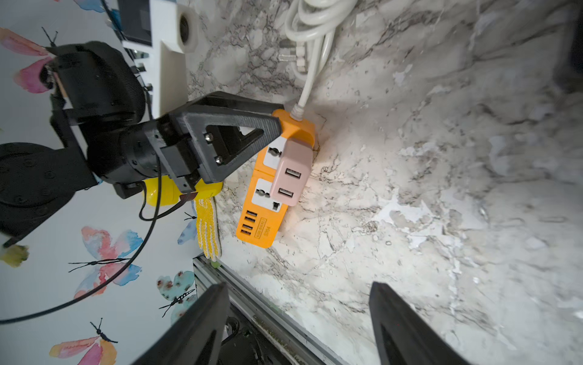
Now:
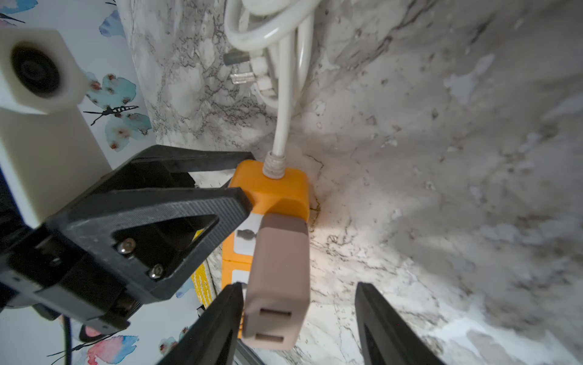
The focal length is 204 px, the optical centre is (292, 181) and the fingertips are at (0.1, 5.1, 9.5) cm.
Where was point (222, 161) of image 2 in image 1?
[264, 107]
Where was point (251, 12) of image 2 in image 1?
[302, 22]
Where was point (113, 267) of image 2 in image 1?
[198, 148]
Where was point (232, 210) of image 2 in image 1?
[272, 128]
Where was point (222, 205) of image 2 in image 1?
[267, 124]
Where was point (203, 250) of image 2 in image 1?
[249, 153]
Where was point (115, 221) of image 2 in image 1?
[209, 119]
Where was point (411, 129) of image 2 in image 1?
[376, 98]
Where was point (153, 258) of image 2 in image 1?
[216, 153]
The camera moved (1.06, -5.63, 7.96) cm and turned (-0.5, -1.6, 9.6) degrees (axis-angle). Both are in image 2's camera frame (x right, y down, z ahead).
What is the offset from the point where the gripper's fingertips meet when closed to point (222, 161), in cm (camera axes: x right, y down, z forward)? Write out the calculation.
Match in image 1: (264, 107)
Lens distortion: small, but non-square pixels can throw off triangulation
Depth ≈ 13.6 cm
Right of the camera = (x - centre x) × depth / focal length = (222 - 292) × 13.6 / 204 = -4.7 cm
Down from the camera = (y - centre y) × depth / focal length = (161 - 181) × 13.6 / 204 = -1.3 cm
Offset = (right, down, depth) - fingertips = (-4.7, -1.3, 13.6) - (0.1, 5.1, 9.5) = (-4.8, -6.4, 4.1) cm
Would the fingertips close on that exact spot? no
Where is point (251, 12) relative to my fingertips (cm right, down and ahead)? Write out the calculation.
Match in image 1: (302, 22)
Lens distortion: small, but non-square pixels can throw off triangulation
Depth ≈ 9.1 cm
Right of the camera ≈ -1.9 cm
Down from the camera ≈ -7.0 cm
Offset = (right, down, depth) - fingertips = (-1.9, -7.0, 9.1) - (0.1, 5.1, 9.5) = (-2.0, -12.1, -0.4) cm
Would the fingertips close on that exact spot? no
